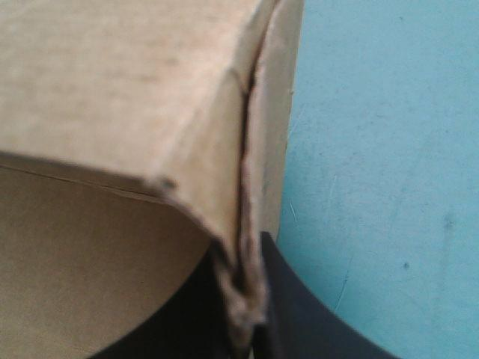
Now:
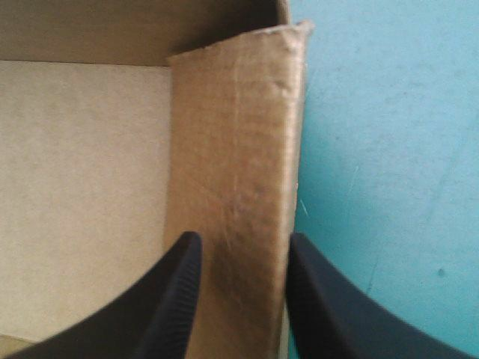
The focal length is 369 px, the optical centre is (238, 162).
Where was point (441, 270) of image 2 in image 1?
[406, 264]
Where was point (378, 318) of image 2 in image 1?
on the gripper
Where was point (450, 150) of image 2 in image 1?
[408, 166]
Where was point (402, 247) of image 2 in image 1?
[373, 244]
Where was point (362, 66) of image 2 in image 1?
[339, 102]
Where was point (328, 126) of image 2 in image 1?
[313, 144]
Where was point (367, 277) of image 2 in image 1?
[344, 269]
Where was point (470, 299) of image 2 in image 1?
[432, 291]
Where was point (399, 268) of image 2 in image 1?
[371, 261]
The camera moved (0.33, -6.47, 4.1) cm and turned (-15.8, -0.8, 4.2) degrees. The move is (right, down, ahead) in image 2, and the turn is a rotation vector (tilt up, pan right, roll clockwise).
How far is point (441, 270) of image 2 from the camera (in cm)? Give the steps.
Same point in image 1: (406, 264)
Lens distortion: small
Corrected for the turn = (406, 264) rotated by (15.8, 0.8, -4.2) degrees = (410, 148)
Shift in y = 148 - 270 = -122 px
Pixels from centre = 148 - 162 = -14 px
Depth = (focal length · move down - pixels from centre · move ahead) / shift = (369 · (-6.47) - (-14) · 4.1) / (-122) = (-2387.43 - (-57.4)) / (-122) = -2330.03 / (-122) = 19.1 cm
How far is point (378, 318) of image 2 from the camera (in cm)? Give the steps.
Same point in image 1: it moves with the camera, so can't triangulate
Estimated depth ≈ 7.4 cm
